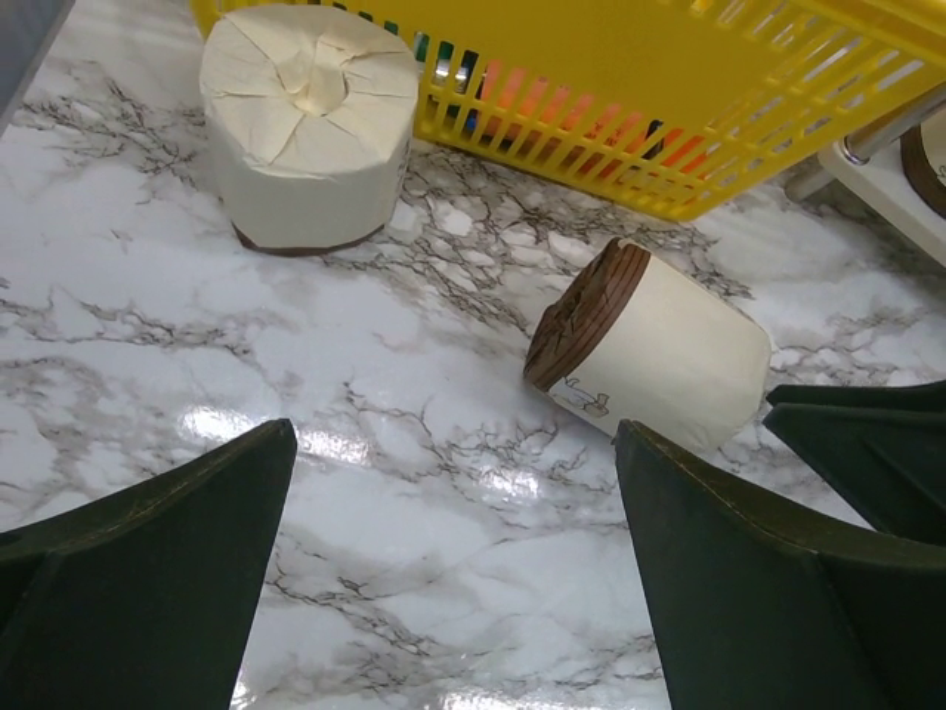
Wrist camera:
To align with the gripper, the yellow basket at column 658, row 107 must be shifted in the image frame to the left.
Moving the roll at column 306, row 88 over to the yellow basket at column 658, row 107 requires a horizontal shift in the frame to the right.
